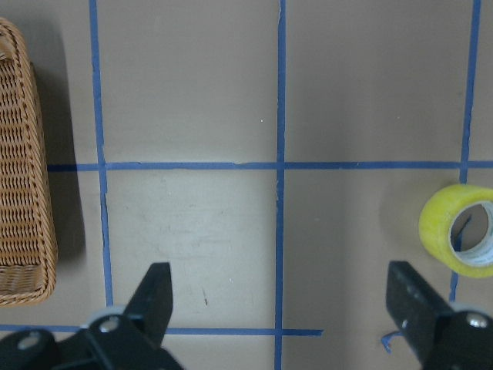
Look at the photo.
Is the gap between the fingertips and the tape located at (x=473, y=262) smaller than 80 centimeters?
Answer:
Yes
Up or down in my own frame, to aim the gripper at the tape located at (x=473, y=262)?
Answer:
Down
